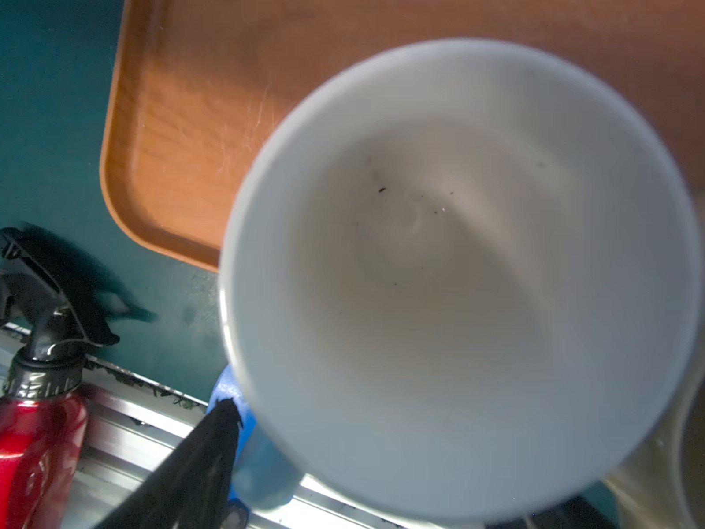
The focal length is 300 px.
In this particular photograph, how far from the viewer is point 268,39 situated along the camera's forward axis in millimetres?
143

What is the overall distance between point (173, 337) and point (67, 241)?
83 millimetres

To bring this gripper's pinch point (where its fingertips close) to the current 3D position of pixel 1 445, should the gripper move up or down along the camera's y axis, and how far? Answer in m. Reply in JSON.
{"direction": "down", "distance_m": 0.042}

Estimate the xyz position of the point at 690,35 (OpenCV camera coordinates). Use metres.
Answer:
(0.154, -0.098, 0.132)

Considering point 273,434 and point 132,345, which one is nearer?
point 273,434

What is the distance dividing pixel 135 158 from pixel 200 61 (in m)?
0.061

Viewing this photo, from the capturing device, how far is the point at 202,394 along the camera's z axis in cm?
18.4

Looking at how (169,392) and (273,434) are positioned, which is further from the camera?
(169,392)

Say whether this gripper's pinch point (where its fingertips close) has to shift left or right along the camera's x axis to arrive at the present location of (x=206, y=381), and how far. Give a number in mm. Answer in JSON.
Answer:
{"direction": "left", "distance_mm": 85}

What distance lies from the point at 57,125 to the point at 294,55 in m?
0.143

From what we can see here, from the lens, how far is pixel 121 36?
13.9 centimetres

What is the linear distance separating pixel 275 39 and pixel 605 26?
0.157 metres

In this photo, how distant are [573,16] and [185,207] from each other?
213 millimetres

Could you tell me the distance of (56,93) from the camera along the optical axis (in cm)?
15.8

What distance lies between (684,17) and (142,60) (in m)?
0.262

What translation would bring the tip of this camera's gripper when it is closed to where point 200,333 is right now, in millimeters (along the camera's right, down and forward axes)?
(-87, -6, 79)

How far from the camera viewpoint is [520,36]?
5.37 inches

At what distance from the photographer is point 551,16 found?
0.134m

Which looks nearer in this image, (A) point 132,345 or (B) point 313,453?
(B) point 313,453

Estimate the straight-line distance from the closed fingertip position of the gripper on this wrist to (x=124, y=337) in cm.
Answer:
15.9

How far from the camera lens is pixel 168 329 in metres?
0.177

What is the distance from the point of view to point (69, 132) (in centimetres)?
16.1

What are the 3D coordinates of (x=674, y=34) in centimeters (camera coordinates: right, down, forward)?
(14.7, -9.8, 13.3)

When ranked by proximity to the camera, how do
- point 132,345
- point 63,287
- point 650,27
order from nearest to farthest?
point 650,27
point 63,287
point 132,345

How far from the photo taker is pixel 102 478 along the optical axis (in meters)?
0.199

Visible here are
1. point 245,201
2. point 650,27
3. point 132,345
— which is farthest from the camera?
point 132,345

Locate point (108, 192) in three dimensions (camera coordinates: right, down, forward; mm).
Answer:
(-130, -36, 152)
